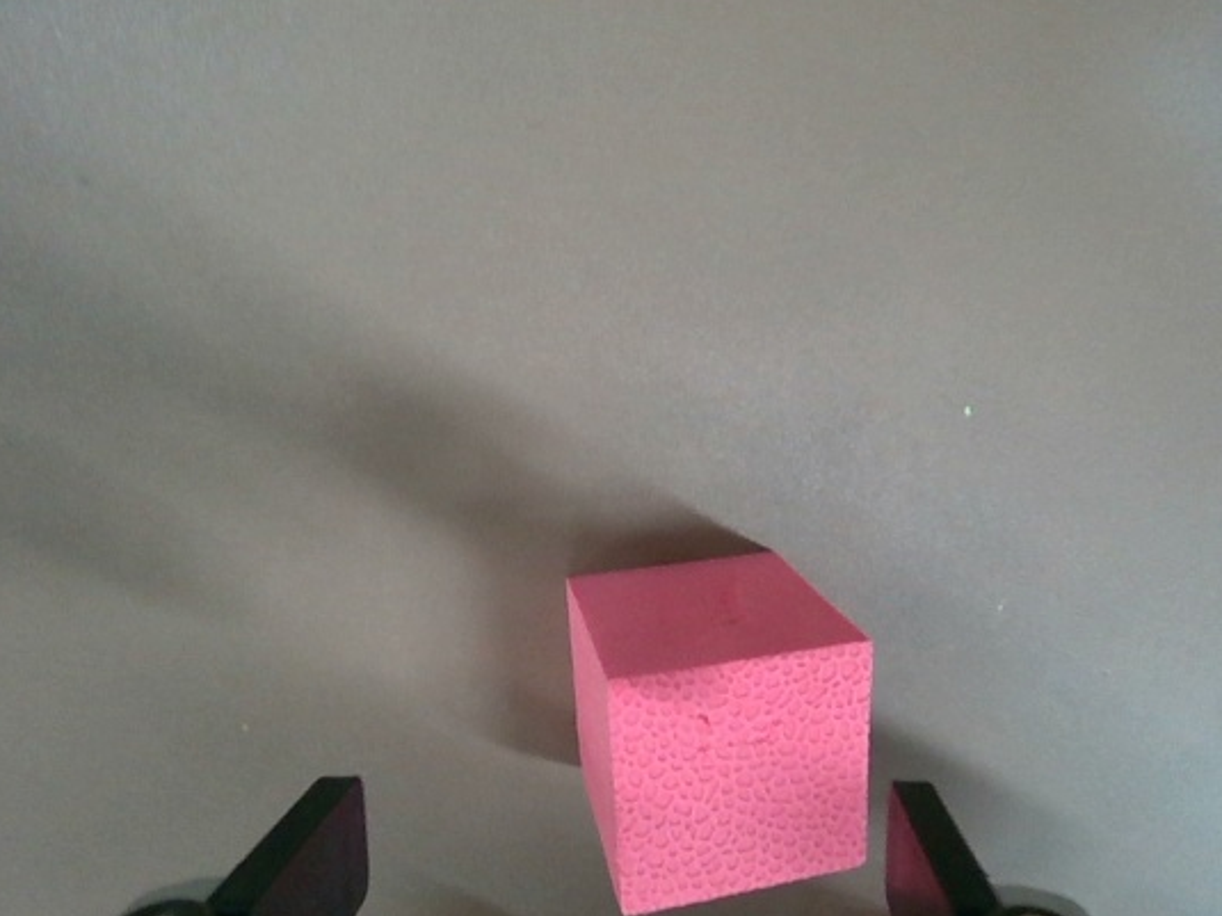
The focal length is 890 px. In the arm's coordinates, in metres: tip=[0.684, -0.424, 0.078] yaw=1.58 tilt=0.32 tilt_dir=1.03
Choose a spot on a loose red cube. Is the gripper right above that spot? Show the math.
Loose red cube: pixel (727, 727)
Going straight down, the gripper lands at: (597, 754)
Gap right in the picture ≈ 0.028 m
Gap up in the picture ≈ 0.005 m
Picture right, in the arm's axes = (cos(yaw), sin(yaw)) = (cos(1.58), sin(1.58)) = (-0.009, 1.000)
Picture up, in the arm's axes = (-sin(yaw), cos(yaw)) = (-1.000, -0.009)
Move = gap right × picture right + gap up × picture up = 0.028 × (-0.009, 1.000) + 0.005 × (-1.000, -0.009) = (-0.005, 0.028) m
New position = tip + move = (0.684, -0.424) + (-0.005, 0.028) = (0.679, -0.396) m
Length of the move = √((-0.005)² + 0.028²) = 0.028 m
Lined up (within 0.02 m)? 0.028 ≥ 0.02, so no
